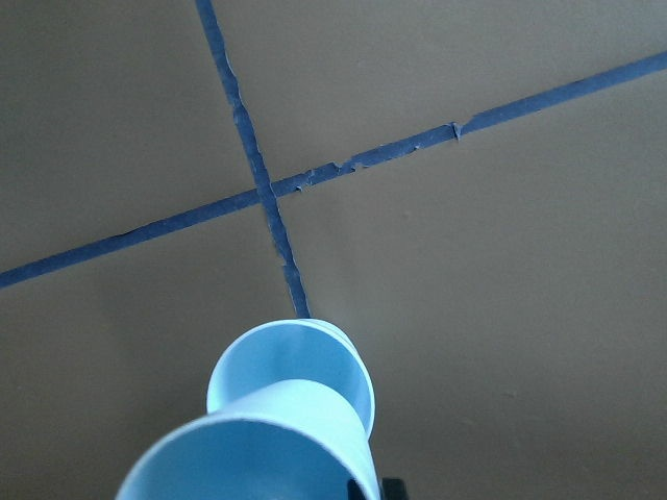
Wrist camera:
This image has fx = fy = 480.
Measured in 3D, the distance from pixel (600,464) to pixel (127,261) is 0.32 m.
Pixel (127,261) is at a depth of 0.31 m.
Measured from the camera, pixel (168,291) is 0.31 m away.
